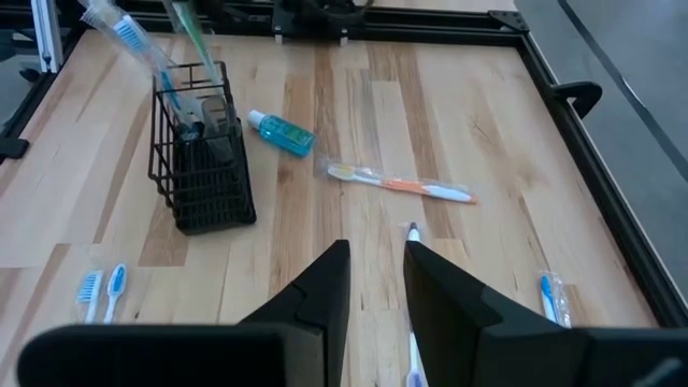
For this image, determine the depth of the surface at (522, 46). Answer: about 0.599 m
Estimate the distance from the camera to the surface at (210, 89). Answer: about 0.363 m
Check: the surface at (242, 30) nearer than 1.3 m to camera? Write 1 for yes and 0 for no. Answer: 1
In this picture, how far from the camera is the surface at (533, 17)? Answer: about 2.392 m
What's the depth to the surface at (323, 235)? Answer: about 0.386 m
Which is farther out, the surface at (421, 200) or the surface at (217, 294)? Answer: the surface at (421, 200)
